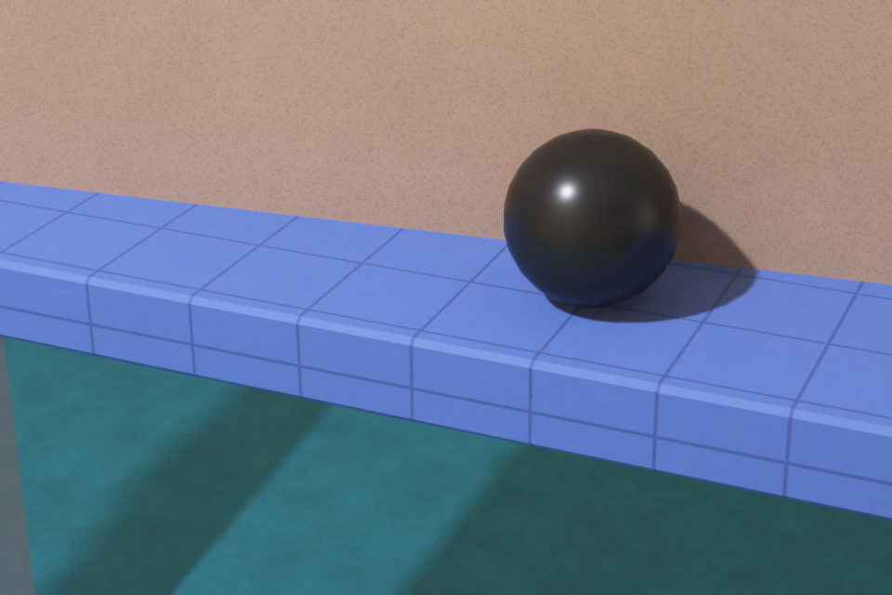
| the ball at <592, 218> distance from viewpoint (centimetres) | 55.0 |
| the spot at <669, 44> observed depth (centimetres) | 58.8 |
| measured distance the spot at <308, 92> to the ball at <592, 218> (centimetres) | 13.5 |
| range to the spot at <70, 565> (centimetres) | 177.3 |
| the spot at <308, 92> range from camera (centimetres) | 63.5 |
| estimated depth of the spot at <775, 20> (centimetres) | 57.4 |
| the spot at <775, 20>–the spot at <146, 334> distance (centimetres) | 23.0 |
| the spot at <682, 403> to the spot at <669, 44> dist (centimetres) | 12.6 |
